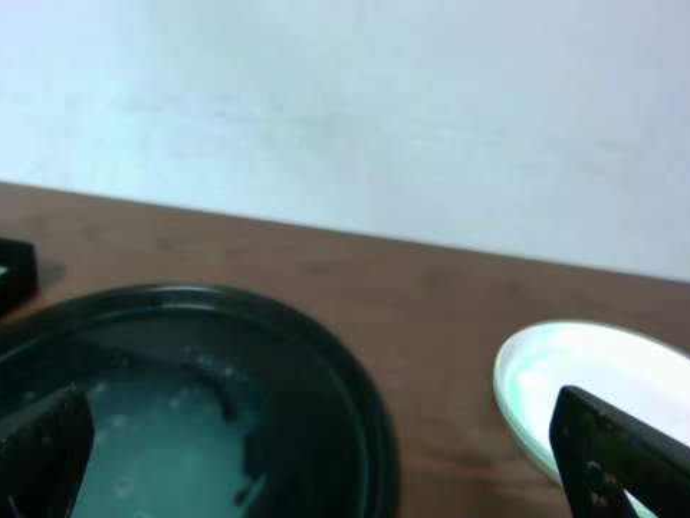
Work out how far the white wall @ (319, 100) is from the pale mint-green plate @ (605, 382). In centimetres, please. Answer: 41.6
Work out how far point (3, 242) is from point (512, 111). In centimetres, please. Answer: 57.2
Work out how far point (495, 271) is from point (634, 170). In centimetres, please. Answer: 18.6
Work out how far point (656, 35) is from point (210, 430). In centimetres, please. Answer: 55.4
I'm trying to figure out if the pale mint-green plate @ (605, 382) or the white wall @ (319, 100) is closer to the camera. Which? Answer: pale mint-green plate
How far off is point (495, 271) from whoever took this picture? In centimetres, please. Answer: 57.4
